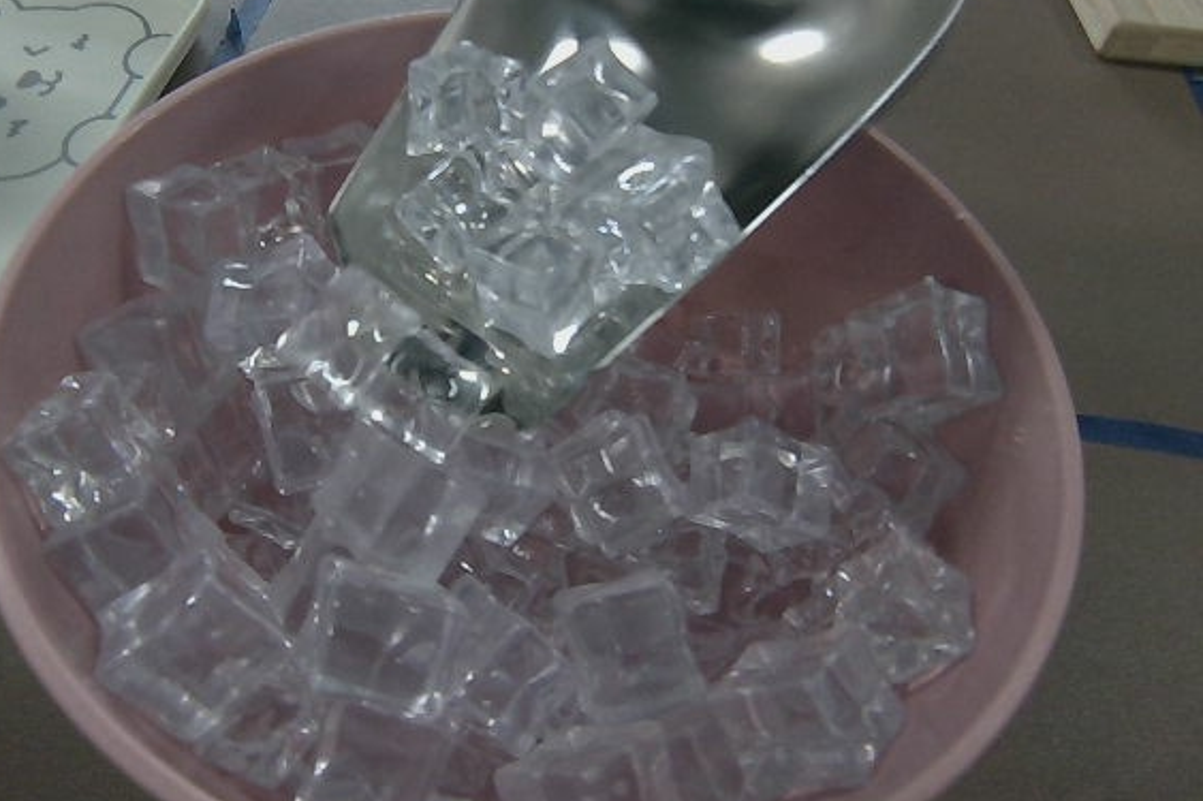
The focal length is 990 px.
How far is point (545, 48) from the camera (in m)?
0.203
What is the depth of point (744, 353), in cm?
25.0
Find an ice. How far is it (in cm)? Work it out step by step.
Pixel: (620, 629)
Endpoints: (610, 584), (647, 715)
Size in pixels = √((647 - 610)² + (715 - 584)²) = 136 px
Real size ≈ 2.4 cm
Distance from the camera = focal length × real size / size in pixels = 990 × 2.4 / 136 = 17.5 cm
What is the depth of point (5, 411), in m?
0.173
